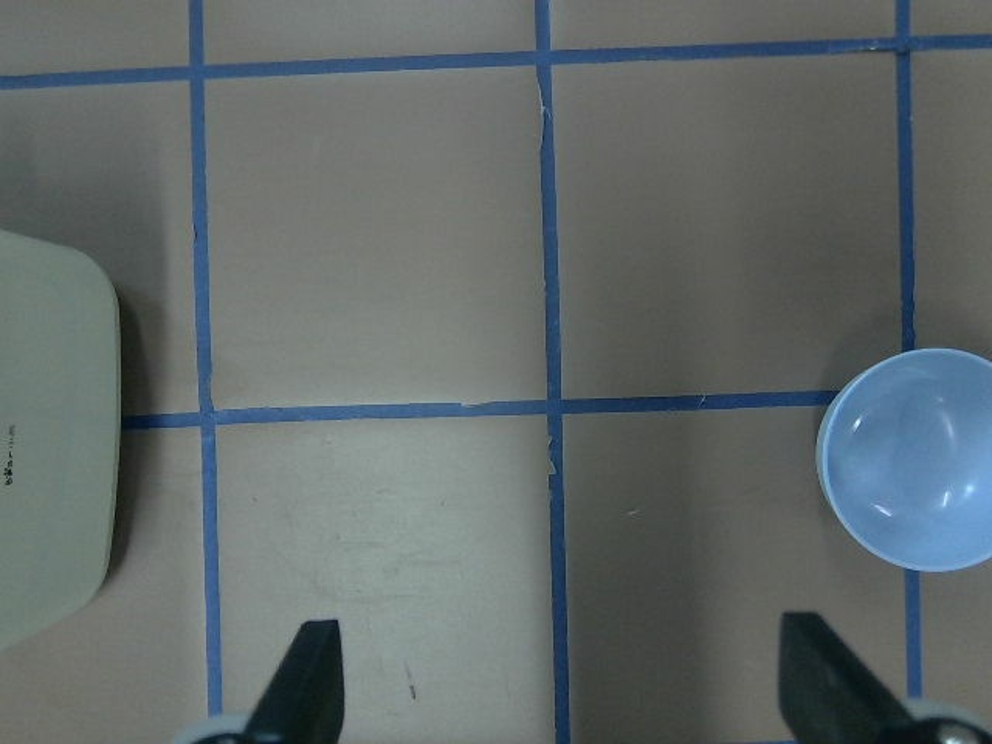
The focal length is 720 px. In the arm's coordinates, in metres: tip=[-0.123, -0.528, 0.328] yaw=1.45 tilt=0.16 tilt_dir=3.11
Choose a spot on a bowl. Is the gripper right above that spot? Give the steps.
Bowl: pixel (904, 442)
Going straight down, the gripper lands at: (530, 478)
Error right in the picture ≈ 0.251 m
Error up in the picture ≈ 0.020 m
Picture right, in the arm's axes = (cos(yaw), sin(yaw)) = (cos(1.45), sin(1.45)) = (0.121, 0.993)
Picture up, in the arm's axes = (-sin(yaw), cos(yaw)) = (-0.993, 0.121)
Move = error right · picture right + error up · picture up = 0.251 · (0.121, 0.993) + 0.020 · (-0.993, 0.121) = (0.011, 0.252) m
Target = tip + move = (-0.123, -0.528) + (0.011, 0.252) = (-0.112, -0.276) m
Length of the move = √(0.011² + 0.252²) = 0.252 m
Lined up (within 0.02 m)? 0.252 ≥ 0.02, so no
